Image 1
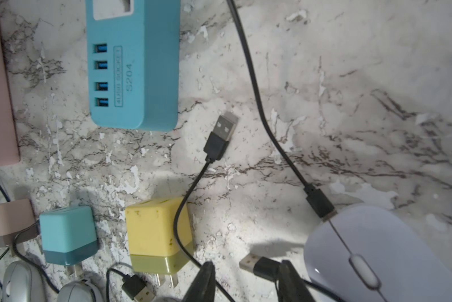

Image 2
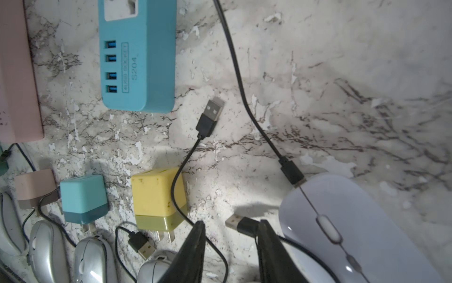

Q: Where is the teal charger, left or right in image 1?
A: left
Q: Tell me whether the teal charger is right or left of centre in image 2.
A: left
